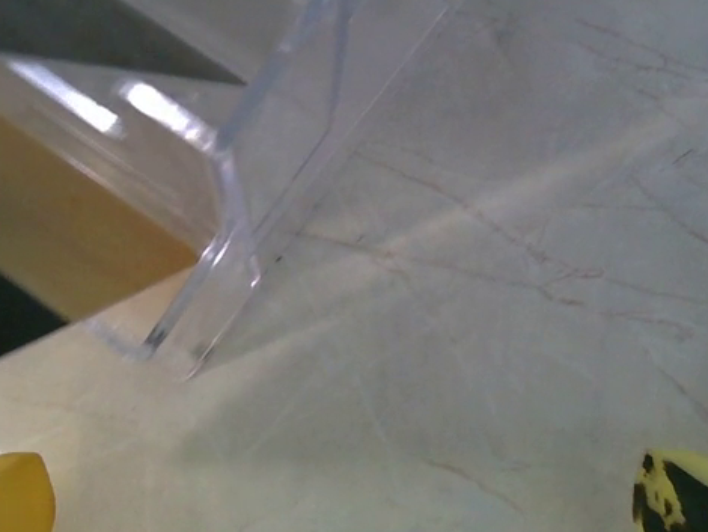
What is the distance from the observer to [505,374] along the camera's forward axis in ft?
0.339

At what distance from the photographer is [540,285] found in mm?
105

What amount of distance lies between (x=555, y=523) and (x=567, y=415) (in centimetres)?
1.8

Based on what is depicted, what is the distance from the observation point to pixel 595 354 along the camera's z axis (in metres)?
0.104

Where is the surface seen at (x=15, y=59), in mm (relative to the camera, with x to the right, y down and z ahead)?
(-65, -40, 110)

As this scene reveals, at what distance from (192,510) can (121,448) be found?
1.6cm

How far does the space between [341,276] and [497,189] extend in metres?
0.032

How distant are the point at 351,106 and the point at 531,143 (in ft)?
0.110

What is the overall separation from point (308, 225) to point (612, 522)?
2.84 inches

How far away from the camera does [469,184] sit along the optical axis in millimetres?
107

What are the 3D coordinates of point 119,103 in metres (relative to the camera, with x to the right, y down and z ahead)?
(-0.044, -0.031, 0.109)

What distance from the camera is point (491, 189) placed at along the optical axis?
10.7 cm

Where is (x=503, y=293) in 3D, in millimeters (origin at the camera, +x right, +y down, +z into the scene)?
(26, 5, 105)

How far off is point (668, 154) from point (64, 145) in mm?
111

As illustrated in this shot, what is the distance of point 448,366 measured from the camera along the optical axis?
0.340 ft

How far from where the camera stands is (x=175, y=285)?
10.5 cm

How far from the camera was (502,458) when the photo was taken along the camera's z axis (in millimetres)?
102

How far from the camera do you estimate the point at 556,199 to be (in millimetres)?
107
